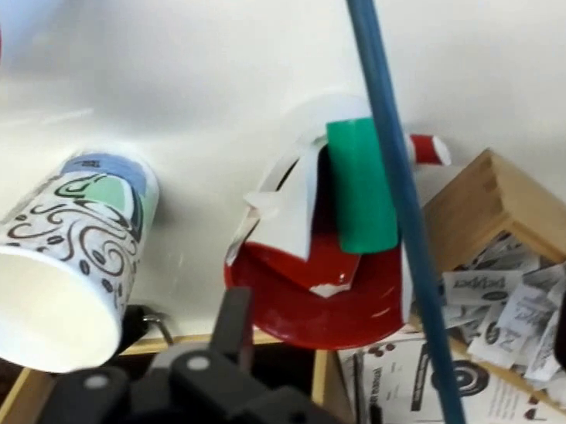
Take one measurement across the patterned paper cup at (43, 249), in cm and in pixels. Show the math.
Physical size ≈ 11.4 cm
Edges: (13, 361), (68, 160)
Size in the image = sqrt((68 - 13)^2 + (361 - 160)^2) = 208 px
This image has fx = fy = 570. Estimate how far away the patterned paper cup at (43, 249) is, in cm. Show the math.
Depth = focal length * physical size / size in the image = 570 * 11.4 / 208 = 31.2 cm
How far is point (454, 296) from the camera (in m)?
0.301
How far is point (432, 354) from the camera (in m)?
0.216
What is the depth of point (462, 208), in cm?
30.7
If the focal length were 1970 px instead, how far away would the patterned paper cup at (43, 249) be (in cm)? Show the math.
Depth = focal length * physical size / size in the image = 1970 * 11.4 / 208 = 108.0 cm
